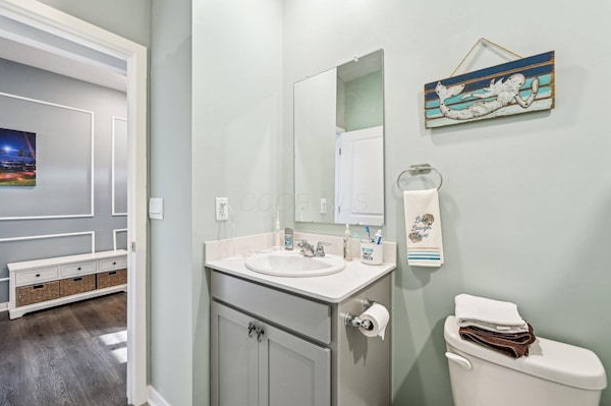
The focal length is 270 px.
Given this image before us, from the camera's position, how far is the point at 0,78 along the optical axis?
9.05 feet

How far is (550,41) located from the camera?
1.01 metres

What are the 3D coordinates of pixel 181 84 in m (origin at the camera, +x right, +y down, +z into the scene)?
(-0.64, -0.61, 1.38)

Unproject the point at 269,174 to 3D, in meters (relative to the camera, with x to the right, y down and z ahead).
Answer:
(-0.24, -0.19, 1.75)

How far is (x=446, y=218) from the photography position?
48.7 inches

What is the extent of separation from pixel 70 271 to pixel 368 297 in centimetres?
352

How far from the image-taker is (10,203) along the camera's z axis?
9.37ft

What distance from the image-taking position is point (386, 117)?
140 cm

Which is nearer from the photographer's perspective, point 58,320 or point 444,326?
point 444,326

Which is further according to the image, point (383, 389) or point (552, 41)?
point (383, 389)

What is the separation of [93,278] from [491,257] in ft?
13.1

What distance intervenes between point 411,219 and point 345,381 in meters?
0.74

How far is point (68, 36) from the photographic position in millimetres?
1326

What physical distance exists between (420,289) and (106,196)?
394 cm

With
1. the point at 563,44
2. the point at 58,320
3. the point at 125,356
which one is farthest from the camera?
the point at 58,320

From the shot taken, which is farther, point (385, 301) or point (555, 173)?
point (385, 301)

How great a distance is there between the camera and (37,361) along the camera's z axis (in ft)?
6.53

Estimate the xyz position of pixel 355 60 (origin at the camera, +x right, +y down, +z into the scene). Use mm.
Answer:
(281, -798, 1501)

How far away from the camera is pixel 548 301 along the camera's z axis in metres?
1.03

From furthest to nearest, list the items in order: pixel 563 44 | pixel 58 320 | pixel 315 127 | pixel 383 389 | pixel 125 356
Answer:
pixel 58 320 → pixel 125 356 → pixel 315 127 → pixel 383 389 → pixel 563 44

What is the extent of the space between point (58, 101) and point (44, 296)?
2.23 meters

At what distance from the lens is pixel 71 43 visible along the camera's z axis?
4.88 ft

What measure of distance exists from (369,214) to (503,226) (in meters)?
0.59
